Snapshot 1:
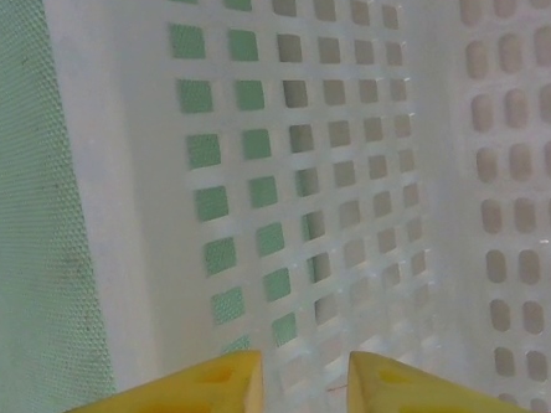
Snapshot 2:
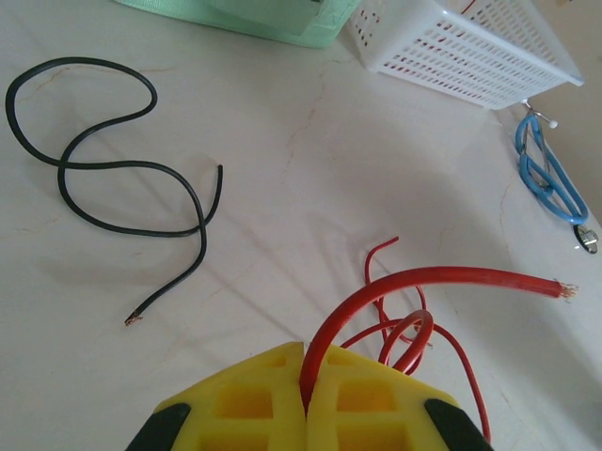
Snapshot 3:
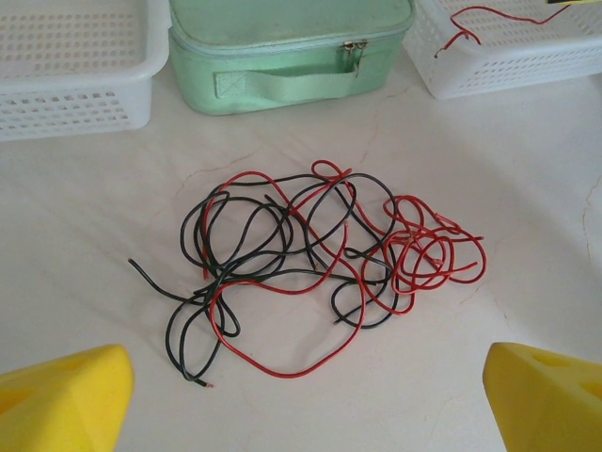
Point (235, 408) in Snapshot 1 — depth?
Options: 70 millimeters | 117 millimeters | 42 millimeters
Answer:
70 millimeters
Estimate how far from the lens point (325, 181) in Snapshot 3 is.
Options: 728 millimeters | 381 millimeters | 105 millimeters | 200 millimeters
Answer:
381 millimeters
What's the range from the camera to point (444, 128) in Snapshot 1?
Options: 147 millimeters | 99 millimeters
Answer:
147 millimeters
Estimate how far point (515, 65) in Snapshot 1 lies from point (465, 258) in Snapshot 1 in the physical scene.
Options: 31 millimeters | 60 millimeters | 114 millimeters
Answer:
60 millimeters
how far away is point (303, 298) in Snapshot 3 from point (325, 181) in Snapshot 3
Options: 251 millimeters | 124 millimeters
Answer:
124 millimeters
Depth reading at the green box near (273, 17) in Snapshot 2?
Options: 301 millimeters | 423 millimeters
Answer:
301 millimeters
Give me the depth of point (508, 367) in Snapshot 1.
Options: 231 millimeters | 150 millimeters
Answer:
150 millimeters
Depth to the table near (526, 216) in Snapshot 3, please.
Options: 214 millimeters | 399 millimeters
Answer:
399 millimeters
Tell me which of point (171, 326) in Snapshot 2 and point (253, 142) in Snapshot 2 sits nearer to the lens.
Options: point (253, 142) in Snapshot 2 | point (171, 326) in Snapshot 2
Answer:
point (171, 326) in Snapshot 2
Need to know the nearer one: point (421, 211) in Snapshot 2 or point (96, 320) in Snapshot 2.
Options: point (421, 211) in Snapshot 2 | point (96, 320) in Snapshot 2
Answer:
point (96, 320) in Snapshot 2
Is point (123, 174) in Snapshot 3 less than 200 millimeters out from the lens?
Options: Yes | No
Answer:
No
